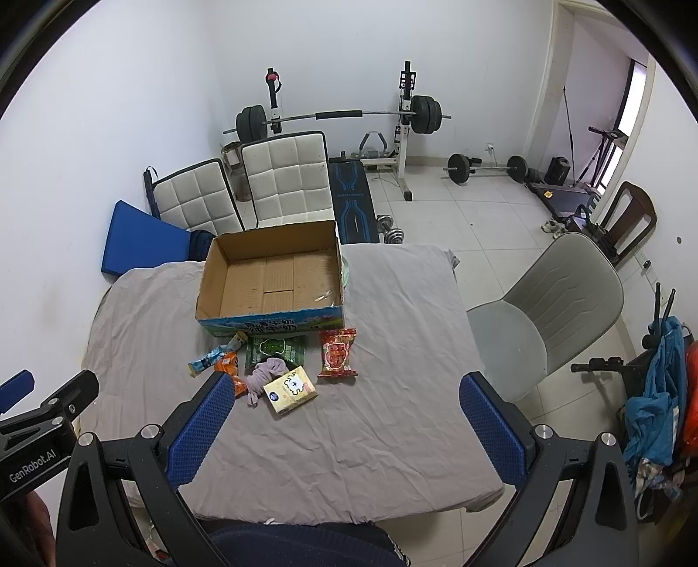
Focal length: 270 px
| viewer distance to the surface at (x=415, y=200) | 212.4 cm |
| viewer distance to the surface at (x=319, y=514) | 39.6 cm |
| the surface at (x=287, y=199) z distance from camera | 128.9 cm |
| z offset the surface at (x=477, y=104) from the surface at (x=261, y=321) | 130.8 cm |
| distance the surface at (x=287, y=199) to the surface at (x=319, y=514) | 130.8 cm |
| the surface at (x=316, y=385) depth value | 55.5 cm |
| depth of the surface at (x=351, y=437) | 49.0 cm |
